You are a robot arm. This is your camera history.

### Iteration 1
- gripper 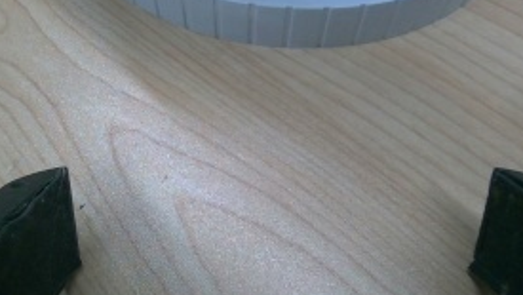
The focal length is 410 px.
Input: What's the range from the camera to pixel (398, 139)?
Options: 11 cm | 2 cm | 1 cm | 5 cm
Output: 11 cm
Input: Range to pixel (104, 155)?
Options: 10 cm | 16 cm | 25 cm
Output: 10 cm
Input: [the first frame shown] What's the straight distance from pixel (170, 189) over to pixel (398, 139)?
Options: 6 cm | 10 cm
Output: 6 cm
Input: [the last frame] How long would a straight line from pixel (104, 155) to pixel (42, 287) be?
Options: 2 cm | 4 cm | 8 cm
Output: 4 cm

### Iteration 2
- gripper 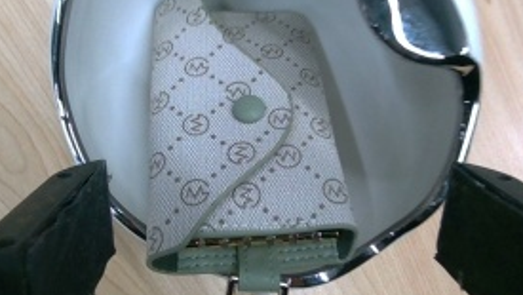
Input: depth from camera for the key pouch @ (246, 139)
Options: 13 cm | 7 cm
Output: 13 cm
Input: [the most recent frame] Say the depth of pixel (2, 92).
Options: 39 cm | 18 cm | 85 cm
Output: 18 cm
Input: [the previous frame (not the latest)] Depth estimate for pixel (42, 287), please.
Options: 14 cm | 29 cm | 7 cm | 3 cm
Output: 7 cm
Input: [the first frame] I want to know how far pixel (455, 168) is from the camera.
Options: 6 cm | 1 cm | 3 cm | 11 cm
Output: 11 cm
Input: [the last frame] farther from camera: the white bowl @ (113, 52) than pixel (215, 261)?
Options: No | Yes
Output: Yes
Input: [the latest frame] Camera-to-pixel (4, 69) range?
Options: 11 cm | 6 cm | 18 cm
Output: 18 cm
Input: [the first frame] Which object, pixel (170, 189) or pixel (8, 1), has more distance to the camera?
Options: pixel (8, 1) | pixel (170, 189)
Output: pixel (8, 1)
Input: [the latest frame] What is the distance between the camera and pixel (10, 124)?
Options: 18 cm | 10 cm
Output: 18 cm
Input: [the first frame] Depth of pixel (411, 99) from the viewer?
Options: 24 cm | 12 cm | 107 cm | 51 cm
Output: 12 cm
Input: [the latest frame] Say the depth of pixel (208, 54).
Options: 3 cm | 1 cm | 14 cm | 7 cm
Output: 14 cm
